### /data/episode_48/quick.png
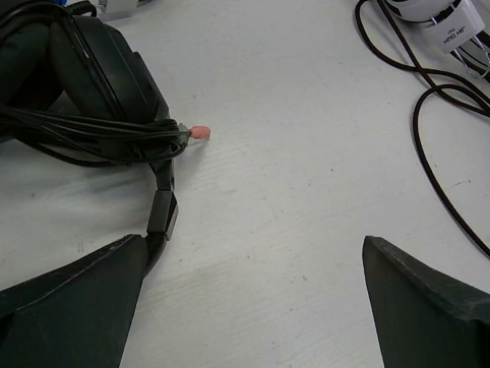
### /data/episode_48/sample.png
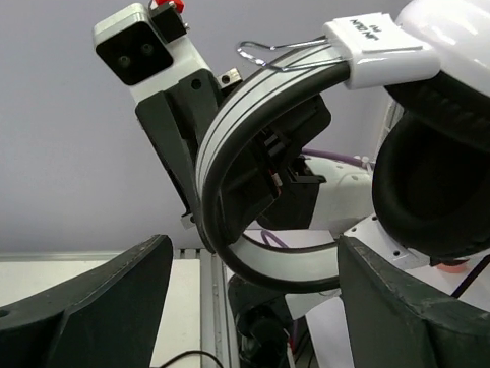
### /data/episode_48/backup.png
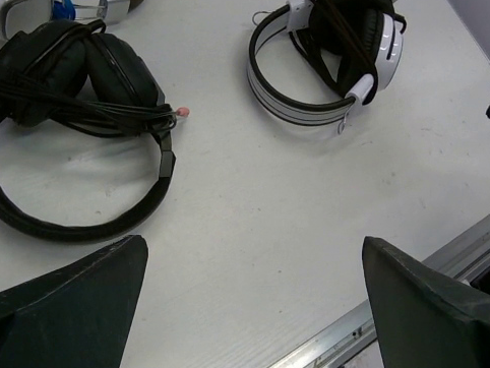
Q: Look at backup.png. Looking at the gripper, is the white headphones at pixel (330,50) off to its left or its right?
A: right
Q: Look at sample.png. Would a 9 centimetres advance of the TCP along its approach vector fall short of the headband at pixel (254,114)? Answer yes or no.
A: no
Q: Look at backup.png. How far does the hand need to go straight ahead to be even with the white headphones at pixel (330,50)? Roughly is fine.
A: 39 centimetres
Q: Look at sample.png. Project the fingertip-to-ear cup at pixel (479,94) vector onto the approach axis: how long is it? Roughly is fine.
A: 5 centimetres
